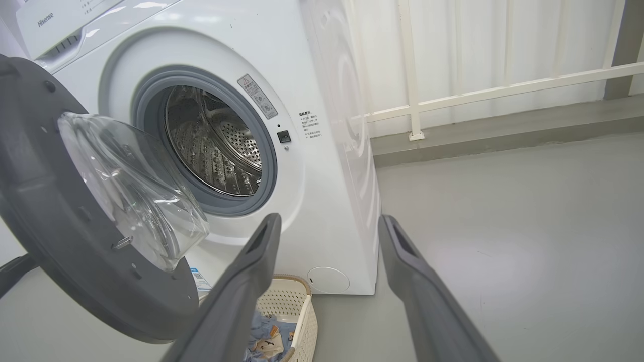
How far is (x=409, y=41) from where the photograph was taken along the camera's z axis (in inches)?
37.57

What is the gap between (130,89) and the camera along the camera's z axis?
17.72 inches

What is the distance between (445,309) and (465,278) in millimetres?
636

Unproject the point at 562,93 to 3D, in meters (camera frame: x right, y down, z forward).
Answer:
(1.026, -0.363, 0.995)

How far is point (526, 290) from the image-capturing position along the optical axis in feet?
1.678

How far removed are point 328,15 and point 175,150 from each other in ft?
1.424

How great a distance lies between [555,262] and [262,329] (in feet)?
2.221

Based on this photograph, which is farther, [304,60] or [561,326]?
[561,326]

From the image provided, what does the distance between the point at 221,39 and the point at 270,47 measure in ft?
0.251

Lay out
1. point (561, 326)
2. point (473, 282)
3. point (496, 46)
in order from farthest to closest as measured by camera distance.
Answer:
point (496, 46) → point (473, 282) → point (561, 326)

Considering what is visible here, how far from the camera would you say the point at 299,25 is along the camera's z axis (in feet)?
1.064

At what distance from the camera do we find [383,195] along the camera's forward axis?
0.976 meters

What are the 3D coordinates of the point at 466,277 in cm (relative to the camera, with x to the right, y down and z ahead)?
(35.0, 23.5, 57.9)

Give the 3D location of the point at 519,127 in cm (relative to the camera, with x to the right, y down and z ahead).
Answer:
(82.5, -21.3, 99.5)

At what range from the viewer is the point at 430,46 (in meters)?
0.997

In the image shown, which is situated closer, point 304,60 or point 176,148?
point 304,60

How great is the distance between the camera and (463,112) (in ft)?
3.795

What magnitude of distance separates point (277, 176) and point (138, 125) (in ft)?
0.964

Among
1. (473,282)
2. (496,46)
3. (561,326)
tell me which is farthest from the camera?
(496,46)

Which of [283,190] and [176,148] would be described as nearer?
[283,190]

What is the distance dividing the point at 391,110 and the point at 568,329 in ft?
3.043

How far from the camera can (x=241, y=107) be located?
41.8 cm

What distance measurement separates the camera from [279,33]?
1.100 ft
